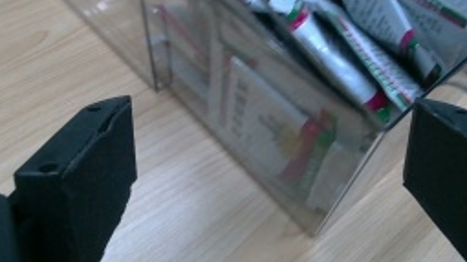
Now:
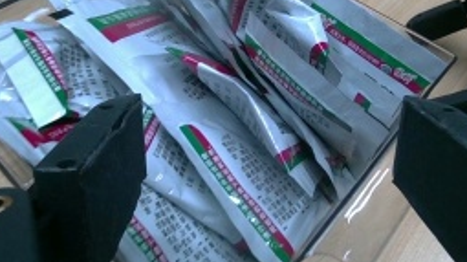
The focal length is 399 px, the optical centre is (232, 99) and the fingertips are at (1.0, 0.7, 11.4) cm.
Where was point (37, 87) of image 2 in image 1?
out of view
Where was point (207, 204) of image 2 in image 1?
[349, 65]
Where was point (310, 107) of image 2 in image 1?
[428, 9]
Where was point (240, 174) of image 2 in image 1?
[372, 52]
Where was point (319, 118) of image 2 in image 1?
[433, 22]
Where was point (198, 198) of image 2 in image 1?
[342, 60]
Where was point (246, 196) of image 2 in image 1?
[377, 65]
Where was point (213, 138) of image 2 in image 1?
[349, 26]
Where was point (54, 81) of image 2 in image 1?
out of view
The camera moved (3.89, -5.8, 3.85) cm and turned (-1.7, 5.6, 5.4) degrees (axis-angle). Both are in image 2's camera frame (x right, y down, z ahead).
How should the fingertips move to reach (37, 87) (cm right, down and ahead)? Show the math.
Match in image 1: out of view, so can't triangulate
Depth ≈ 14.6 cm
Right of the camera = (x - centre x) · depth / focal length = (37 - 232) · 14.6 / 399 = -7.1 cm
Down from the camera = (y - centre y) · depth / focal length = (87 - 99) · 14.6 / 399 = -0.4 cm
Offset = (right, down, depth) - fingertips = (-7.1, -0.4, 14.6) - (1.0, 0.7, 11.4) = (-8.1, -1.1, 3.2) cm
If I closed now, would that point be between the fingertips? no
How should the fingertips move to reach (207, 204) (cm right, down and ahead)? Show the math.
Match in image 1: (349, 65)
Lens distortion: small
With the camera's turn undone = (349, 65) rotated by (1.7, -5.6, -5.4) degrees = (304, 45)
Parallax in y = 45 - 204 = -159 px
Pixels from centre = 45 - 99 = -54 px
Depth = (focal length · move down - pixels from centre · move ahead) / parallax = (399 · (-5.8) - (-54) · 3.85) / (-159) = (-2314.2 - (-207.9)) / (-159) = -2106.3 / (-159) = 13.2 cm
Right of the camera = (x - centre x) · depth / focal length = (207 - 232) · 13.2 / 399 = -0.8 cm
Down from the camera = (y - centre y) · depth / focal length = (204 - 99) · 13.2 / 399 = 3.5 cm
Offset = (right, down, depth) - fingertips = (-0.8, 3.5, 13.2) - (1.0, 0.7, 11.4) = (-1.8, 2.8, 1.8) cm
If I closed now, would that point be between the fingertips? no
